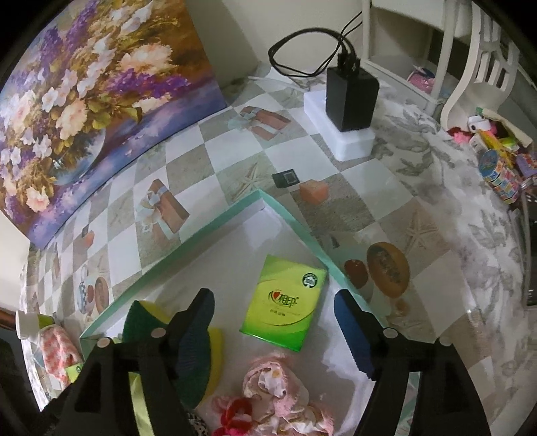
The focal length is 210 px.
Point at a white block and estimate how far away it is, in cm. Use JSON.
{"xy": [355, 144], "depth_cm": 18.9}
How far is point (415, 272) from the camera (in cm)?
15.3
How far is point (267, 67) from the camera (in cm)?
29.1
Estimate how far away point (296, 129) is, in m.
0.232
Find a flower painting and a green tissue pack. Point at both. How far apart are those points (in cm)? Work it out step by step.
Flower painting: pixel (153, 82), depth ≈ 20.2 cm
Green tissue pack: pixel (288, 291), depth ≈ 14.1 cm
Difference in the image plane ≈ 32.4 cm
Depth difference = 20.2 − 14.1 = 6.1 cm
Distance = √(difference in the image plane² + depth difference²) = √(32.4² + 6.1²) = 33.0 cm
